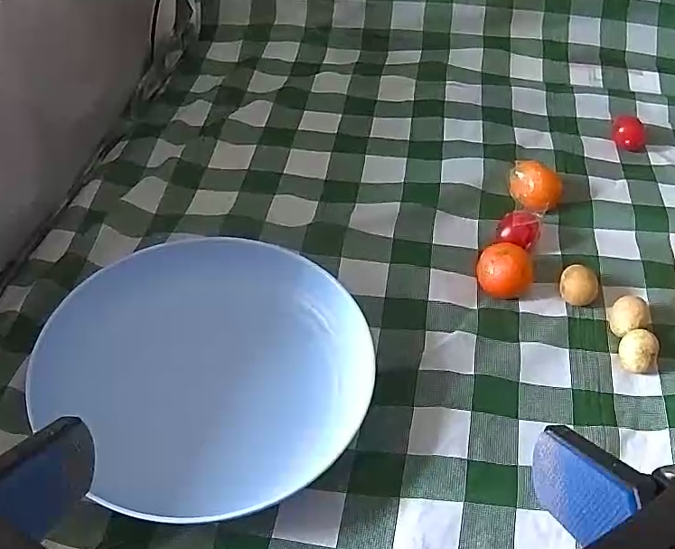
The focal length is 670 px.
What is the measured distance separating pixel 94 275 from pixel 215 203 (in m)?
0.12

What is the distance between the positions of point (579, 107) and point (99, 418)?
46.6 centimetres

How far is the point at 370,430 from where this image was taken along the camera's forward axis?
0.35 m

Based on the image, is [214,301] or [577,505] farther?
[214,301]

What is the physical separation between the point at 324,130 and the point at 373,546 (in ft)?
1.13

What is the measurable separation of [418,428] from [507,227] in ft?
0.54

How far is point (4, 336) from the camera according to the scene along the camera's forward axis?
1.262ft

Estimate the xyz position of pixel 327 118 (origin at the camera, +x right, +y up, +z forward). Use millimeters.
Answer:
(-8, 130, 555)

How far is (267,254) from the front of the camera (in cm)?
41.7

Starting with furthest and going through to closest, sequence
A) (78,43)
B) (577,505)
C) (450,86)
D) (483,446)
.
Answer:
(450,86) > (78,43) > (483,446) > (577,505)

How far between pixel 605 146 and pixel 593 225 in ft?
0.34

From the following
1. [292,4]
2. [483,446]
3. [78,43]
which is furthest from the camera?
[292,4]

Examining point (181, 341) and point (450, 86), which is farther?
point (450, 86)

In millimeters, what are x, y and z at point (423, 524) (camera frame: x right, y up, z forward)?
(43, -122, 314)

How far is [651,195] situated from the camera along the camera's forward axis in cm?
48.0

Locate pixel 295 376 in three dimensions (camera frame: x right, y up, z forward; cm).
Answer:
(-2.3, -5.7, 37.3)

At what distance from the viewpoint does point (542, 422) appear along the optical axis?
1.169 feet

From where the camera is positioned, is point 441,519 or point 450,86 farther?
point 450,86

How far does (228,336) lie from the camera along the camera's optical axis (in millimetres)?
392

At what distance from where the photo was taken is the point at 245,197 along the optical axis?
0.49m

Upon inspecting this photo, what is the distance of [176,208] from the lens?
18.92 inches

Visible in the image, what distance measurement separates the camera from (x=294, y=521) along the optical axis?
319 mm

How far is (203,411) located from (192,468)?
3.6cm
